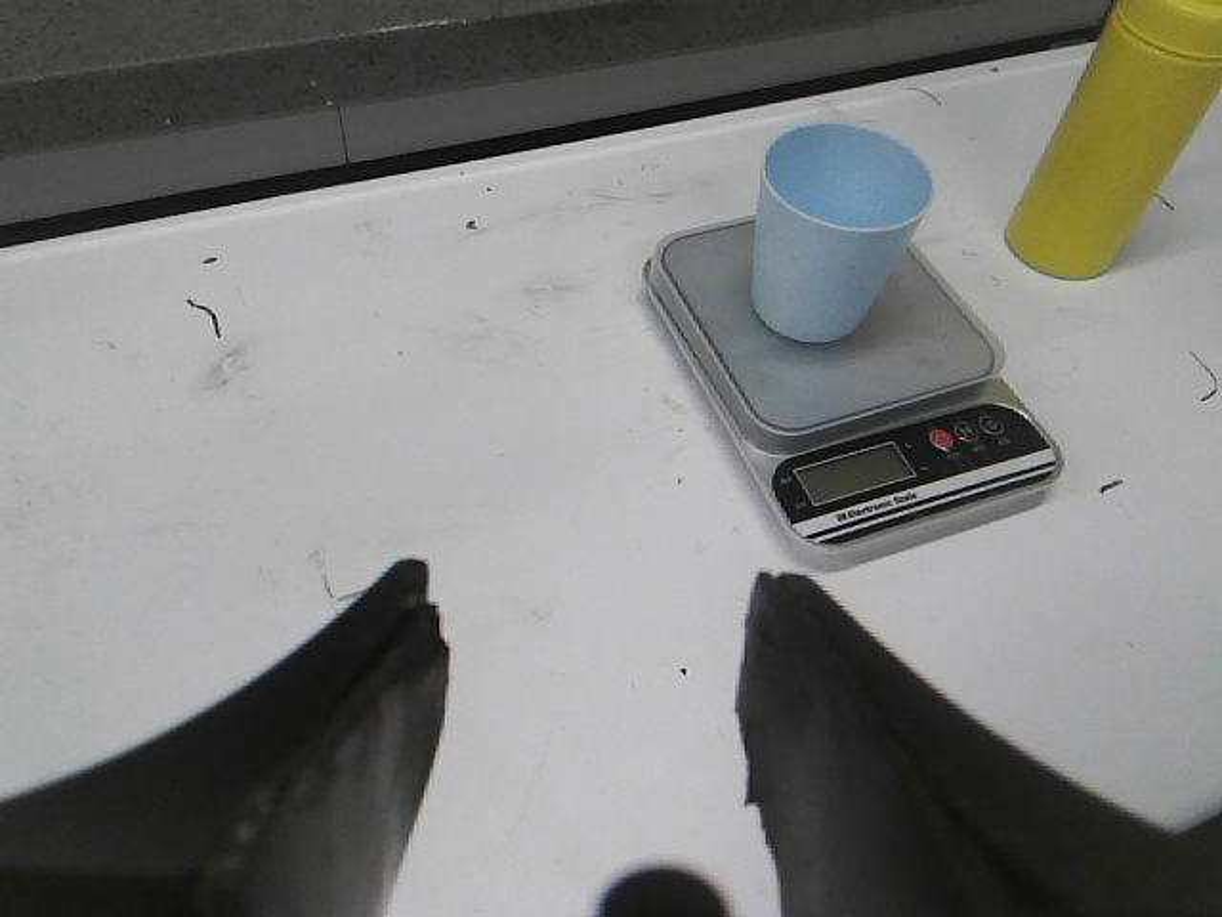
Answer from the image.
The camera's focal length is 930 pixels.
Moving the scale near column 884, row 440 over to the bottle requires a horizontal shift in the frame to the right.
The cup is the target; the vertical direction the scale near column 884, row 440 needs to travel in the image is up.
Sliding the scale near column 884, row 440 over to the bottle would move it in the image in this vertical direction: up.
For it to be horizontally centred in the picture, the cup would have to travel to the left.
